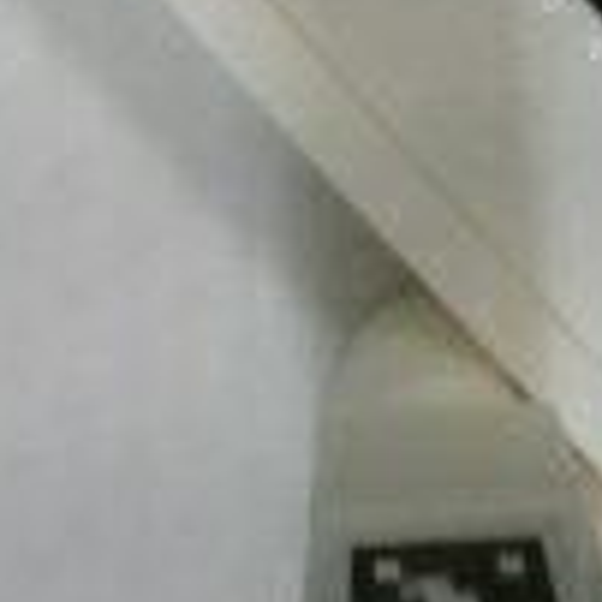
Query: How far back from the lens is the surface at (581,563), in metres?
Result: about 0.084 metres
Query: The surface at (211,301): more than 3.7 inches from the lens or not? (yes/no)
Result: yes
